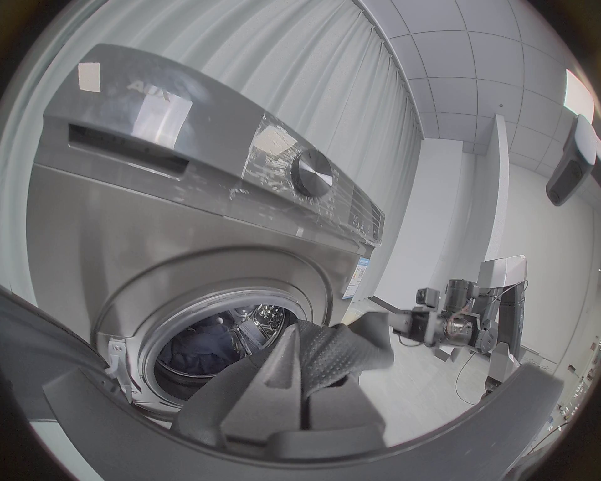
In this image, the depth of the surface at (260, 297) is roughly twenty-one centimetres.
The actual distance between the surface at (179, 152) and the surface at (260, 297) is close to nineteen centimetres.
Measured in 3D, the distance from the surface at (199, 144) to the surface at (406, 147) is two hundred forty-seven centimetres.
Along the camera's viewing axis, the surface at (429, 123) is one hundred seventy-nine centimetres out.
Of the surface at (408, 269) and the surface at (357, 232), the one sitting further away is the surface at (408, 269).
